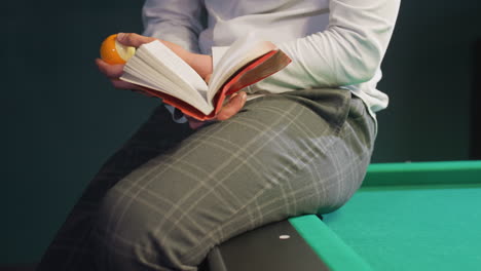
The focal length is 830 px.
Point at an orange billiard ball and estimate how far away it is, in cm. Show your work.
Location: (115, 50)
Endpoints: (101, 45), (131, 56)
Size in the image = sqrt((131 - 101)^2 + (56 - 45)^2) = 32 px
Physical size: about 5.6 cm
Distance from the camera = focal length * physical size / size in the image = 830 * 5.6 / 32 = 145.2 cm
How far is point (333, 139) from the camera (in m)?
1.361
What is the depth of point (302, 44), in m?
1.393
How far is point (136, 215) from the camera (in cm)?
117.7
